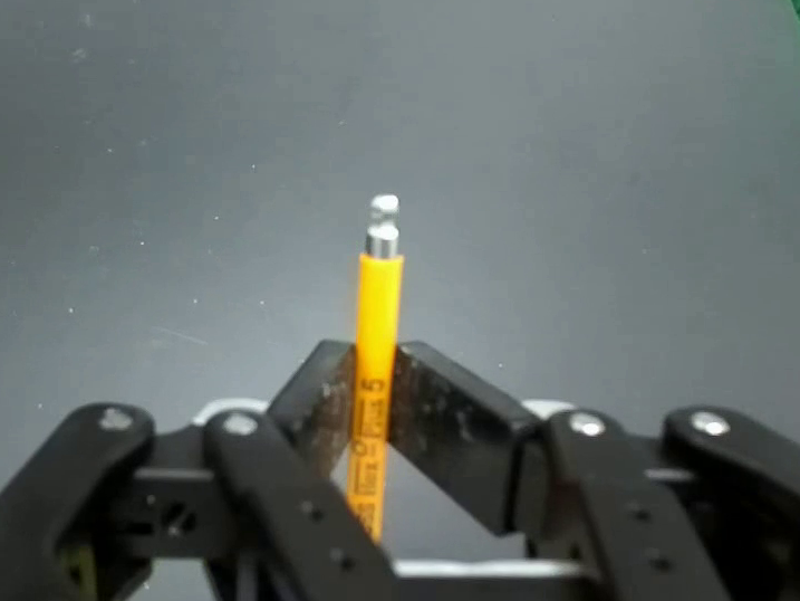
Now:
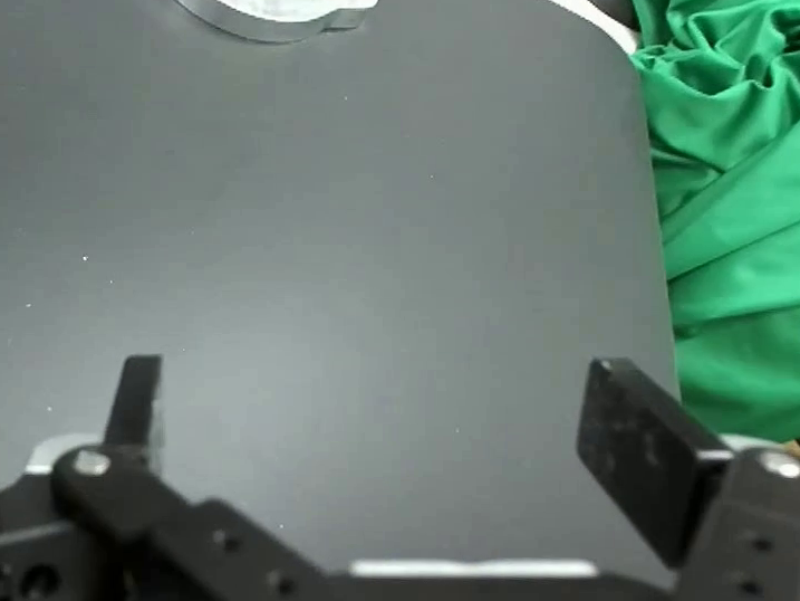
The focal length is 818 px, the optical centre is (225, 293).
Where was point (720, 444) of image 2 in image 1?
on the gripper
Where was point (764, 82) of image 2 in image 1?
out of view
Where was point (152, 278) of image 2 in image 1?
[315, 172]
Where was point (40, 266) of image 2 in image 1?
[214, 183]
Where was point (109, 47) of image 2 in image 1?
out of view
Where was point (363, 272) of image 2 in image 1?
[509, 125]
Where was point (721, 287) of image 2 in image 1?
out of view
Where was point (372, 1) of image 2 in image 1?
out of view
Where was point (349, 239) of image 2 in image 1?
[488, 98]
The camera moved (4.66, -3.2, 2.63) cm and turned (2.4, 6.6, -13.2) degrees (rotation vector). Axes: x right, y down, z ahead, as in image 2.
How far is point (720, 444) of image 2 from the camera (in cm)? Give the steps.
In image 1: it moves with the camera, so can't triangulate
Depth by eye ~ 12.8 cm
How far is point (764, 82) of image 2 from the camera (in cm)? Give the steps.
In image 1: out of view, so can't triangulate
Depth by eye ~ 66.8 cm
